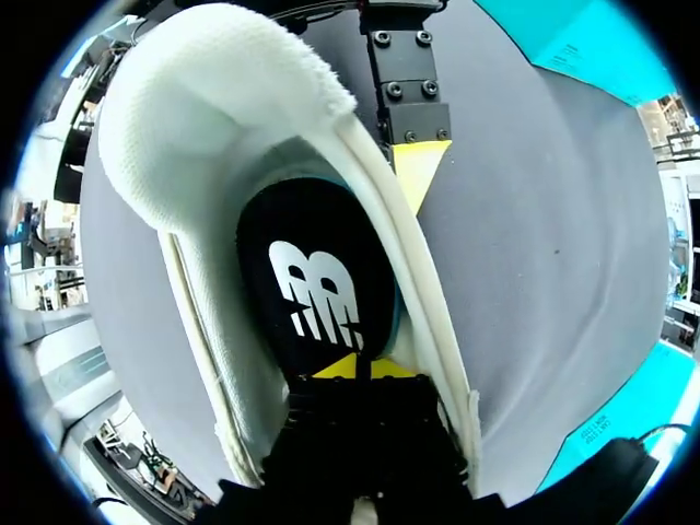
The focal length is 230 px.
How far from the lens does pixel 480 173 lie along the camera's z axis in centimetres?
11.7

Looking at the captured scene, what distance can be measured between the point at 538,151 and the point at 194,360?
31.5 cm

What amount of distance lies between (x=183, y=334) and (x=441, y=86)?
0.270 metres

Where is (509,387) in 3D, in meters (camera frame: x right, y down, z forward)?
(0.111, 0.091, 0.134)

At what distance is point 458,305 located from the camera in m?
0.128

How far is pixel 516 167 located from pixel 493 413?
18.5cm

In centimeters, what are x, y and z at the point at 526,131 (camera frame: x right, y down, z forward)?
(11.4, -9.7, 11.0)

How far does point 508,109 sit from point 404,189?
12.6 centimetres

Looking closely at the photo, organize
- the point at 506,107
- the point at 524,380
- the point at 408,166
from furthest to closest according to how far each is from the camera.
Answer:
1. the point at 524,380
2. the point at 506,107
3. the point at 408,166

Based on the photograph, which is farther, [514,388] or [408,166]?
[514,388]

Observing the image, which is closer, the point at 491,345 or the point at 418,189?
the point at 418,189

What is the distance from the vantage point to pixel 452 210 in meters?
0.121

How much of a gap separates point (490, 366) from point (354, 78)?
0.708ft

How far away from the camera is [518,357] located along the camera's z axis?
0.131 m

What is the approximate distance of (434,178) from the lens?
119mm

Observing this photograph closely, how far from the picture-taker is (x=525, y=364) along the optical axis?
0.131m

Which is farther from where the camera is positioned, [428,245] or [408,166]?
[428,245]

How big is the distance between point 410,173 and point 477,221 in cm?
7.0

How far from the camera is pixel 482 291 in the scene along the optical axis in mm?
126

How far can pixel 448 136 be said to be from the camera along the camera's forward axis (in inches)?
2.45

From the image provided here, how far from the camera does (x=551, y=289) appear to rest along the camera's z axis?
123 mm

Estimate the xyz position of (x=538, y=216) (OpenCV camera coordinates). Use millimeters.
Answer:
(115, -36, 118)

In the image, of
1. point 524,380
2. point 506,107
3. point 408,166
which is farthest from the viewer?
point 524,380
